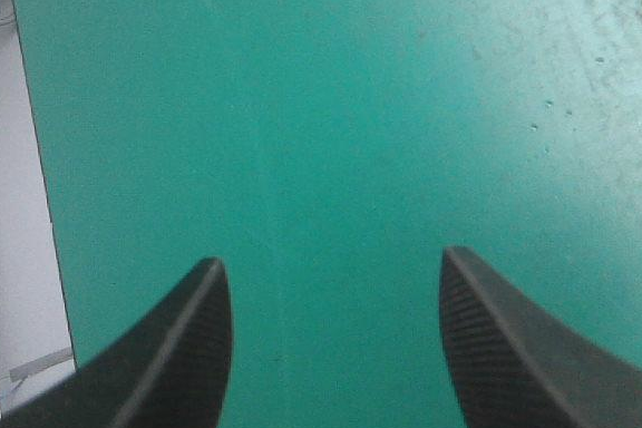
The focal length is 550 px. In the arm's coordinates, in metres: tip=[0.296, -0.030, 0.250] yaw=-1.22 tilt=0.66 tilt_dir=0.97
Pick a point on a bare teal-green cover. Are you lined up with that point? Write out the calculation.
Bare teal-green cover: at (310, 76)
Where the gripper would land if lowered straight down: (475, 256)
Gap right in the image: about -0.089 m
Gap up in the image: about 0.107 m
Image right, in the arm's axes = (cos(yaw), sin(yaw)) = (cos(-1.22), sin(-1.22)) = (0.344, -0.939)
Image up, in the arm's axes = (-sin(yaw), cos(yaw)) = (0.939, 0.344)
Move = gap right * image right + gap up * image up = -0.089 * (0.344, -0.939) + 0.107 * (0.939, 0.344) = (0.070, 0.120) m
Goal = tip + move = (0.296, -0.030) + (0.070, 0.120) = (0.366, 0.090) m
Distance to move = sqrt(0.070^2 + 0.120^2) = 0.139 m
Lined up (within 0.02 m)? 0.139 >= 0.02, so no
